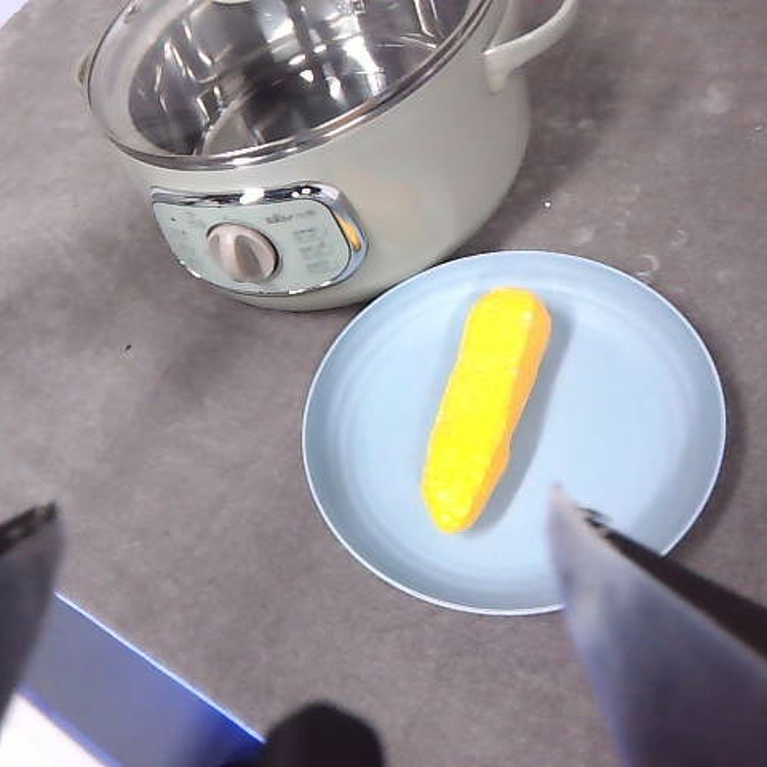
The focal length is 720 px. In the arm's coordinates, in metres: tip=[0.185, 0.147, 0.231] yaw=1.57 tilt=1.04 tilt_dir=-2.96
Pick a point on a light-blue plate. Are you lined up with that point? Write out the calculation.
Light-blue plate: pixel (622, 424)
Spot straight below the gripper: (457, 746)
Error right in the image ≈ 0.097 m
Error up in the image ≈ 0.136 m
Image right, in the arm's axes = (cos(yaw), sin(yaw)) = (cos(1.57), sin(1.57)) = (0.001, 1.000)
Image up, in the arm's axes = (-sin(yaw), cos(yaw)) = (-1.000, 0.001)
Move = error right * image right + error up * image up = 0.097 * (0.001, 1.000) + 0.136 * (-1.000, 0.001) = (-0.136, 0.097) m
New position = tip + move = (0.185, 0.147) + (-0.136, 0.097) = (0.049, 0.244) m
Distance to move = sqrt((-0.136)^2 + 0.097^2) = 0.167 m
Lined up (within 0.02 m)? 0.167 >= 0.02, so no
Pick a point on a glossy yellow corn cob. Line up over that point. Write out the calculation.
Glossy yellow corn cob: pixel (508, 326)
Spot straight below the gripper: (457, 746)
Error right in the image ≈ 0.052 m
Error up in the image ≈ 0.178 m
Image right, in the arm's axes = (cos(yaw), sin(yaw)) = (cos(1.57), sin(1.57)) = (0.001, 1.000)
Image up, in the arm's axes = (-sin(yaw), cos(yaw)) = (-1.000, 0.001)
Move = error right * image right + error up * image up = 0.052 * (0.001, 1.000) + 0.178 * (-1.000, 0.001) = (-0.178, 0.052) m
New position = tip + move = (0.185, 0.147) + (-0.178, 0.052) = (0.007, 0.199) m
Distance to move = sqrt((-0.178)^2 + 0.052^2) = 0.185 m
Lined up before moving (within 0.02 m)? 0.185 >= 0.02, so no
